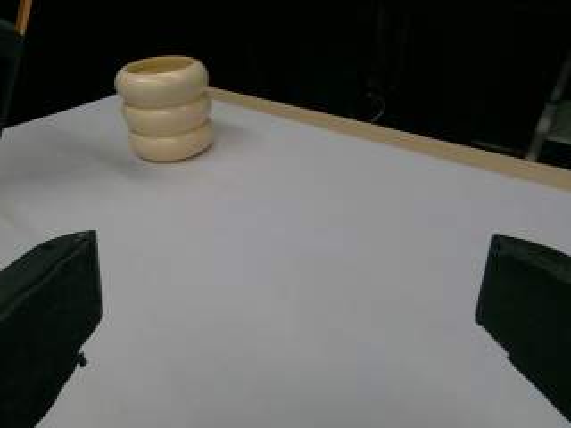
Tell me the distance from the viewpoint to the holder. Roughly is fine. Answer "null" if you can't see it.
0.41 m
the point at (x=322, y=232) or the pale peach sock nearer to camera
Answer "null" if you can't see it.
null
